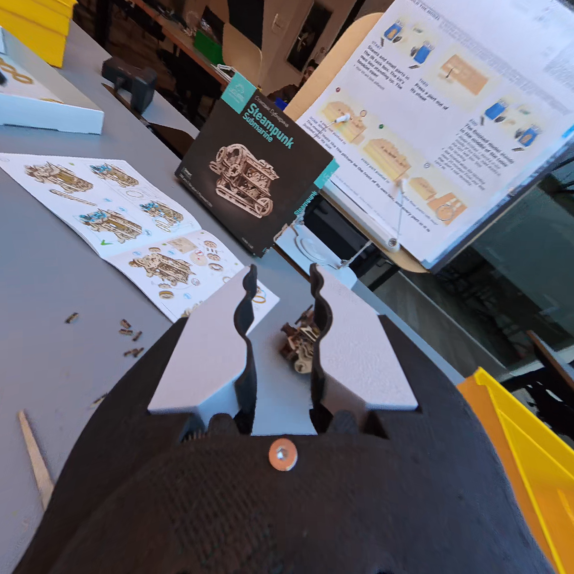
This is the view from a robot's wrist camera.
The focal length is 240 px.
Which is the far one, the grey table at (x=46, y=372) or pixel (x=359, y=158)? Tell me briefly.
Pixel (x=359, y=158), by depth.
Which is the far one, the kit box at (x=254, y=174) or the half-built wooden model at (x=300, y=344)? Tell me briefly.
The kit box, by depth.
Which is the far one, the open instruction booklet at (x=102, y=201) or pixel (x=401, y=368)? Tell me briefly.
The open instruction booklet at (x=102, y=201), by depth.
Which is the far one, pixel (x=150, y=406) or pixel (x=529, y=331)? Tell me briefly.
Pixel (x=529, y=331), by depth.
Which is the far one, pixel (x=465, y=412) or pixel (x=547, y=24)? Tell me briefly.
Pixel (x=547, y=24), by depth.
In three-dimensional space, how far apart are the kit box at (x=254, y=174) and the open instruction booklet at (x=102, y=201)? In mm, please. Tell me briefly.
188 mm or so.
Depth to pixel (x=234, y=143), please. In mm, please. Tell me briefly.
That's 345 mm.
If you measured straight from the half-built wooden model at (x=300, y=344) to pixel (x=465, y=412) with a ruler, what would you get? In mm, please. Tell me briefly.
About 194 mm.
